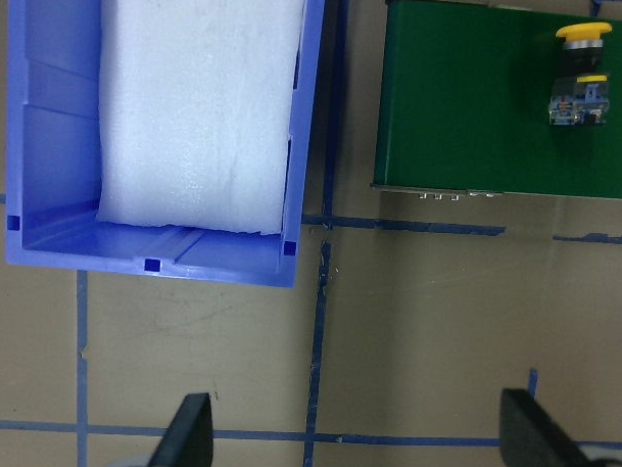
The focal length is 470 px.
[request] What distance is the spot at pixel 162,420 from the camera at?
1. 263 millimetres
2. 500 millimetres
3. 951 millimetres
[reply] 2.
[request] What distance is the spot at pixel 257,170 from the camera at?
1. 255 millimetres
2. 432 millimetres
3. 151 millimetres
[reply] 2.
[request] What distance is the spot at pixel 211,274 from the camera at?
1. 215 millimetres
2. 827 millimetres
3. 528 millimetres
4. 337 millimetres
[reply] 4.
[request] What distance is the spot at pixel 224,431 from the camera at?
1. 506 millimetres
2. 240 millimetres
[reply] 1.
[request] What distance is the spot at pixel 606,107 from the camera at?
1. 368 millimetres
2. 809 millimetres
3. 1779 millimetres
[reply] 1.
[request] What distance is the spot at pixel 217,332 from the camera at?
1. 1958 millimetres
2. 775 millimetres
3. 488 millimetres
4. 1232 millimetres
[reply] 3.
